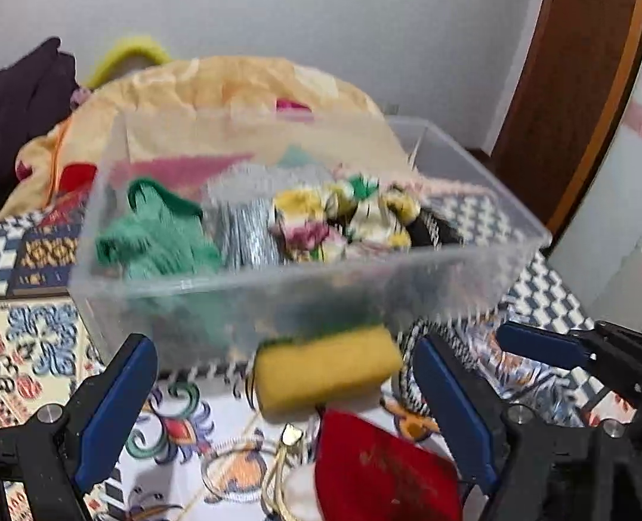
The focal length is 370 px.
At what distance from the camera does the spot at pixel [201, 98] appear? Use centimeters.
The spot at pixel [201, 98] sits about 66.0 centimeters away.

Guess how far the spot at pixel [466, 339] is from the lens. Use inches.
Looks like 8.9 inches.

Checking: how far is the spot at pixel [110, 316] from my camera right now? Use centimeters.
Somewhere near 12.1 centimeters.

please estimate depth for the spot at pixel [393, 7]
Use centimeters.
Depth: 140.5 centimeters.

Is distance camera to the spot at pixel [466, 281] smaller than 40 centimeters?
yes

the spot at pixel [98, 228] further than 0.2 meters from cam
no

